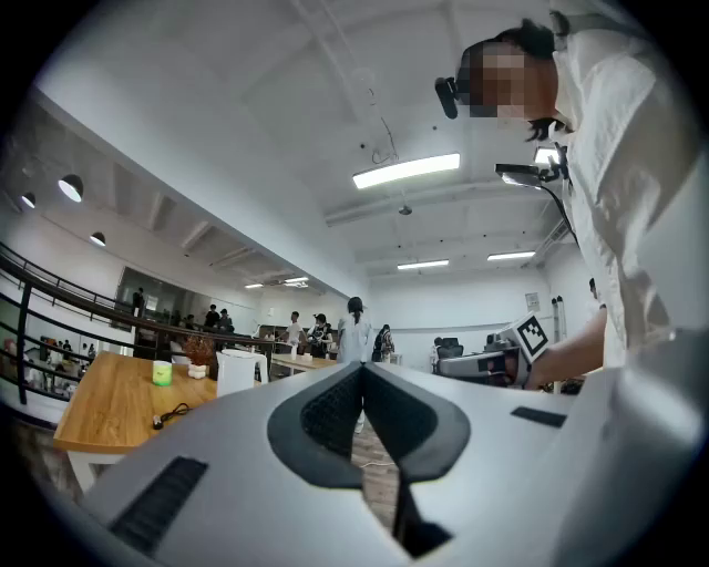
Q1. What's the range from the camera to the spot at (307,197) in m?
A1. Around 2.91 m.

Q2. What's the range from the camera to the kettle located at (235,371) in m?
A2. Around 0.49 m.

Q3. What's the range from the camera to the spot at (238,298) in m?
A3. Around 6.29 m.

Q4. What's the range from the camera to the spot at (470,230) in m?
A4. Around 3.35 m.

Q5. What's the range from the camera to the spot at (275,233) in m?
A5. Around 2.22 m.

Q6. What's the range from the camera to the spot at (250,317) in m?
A6. Around 6.57 m.

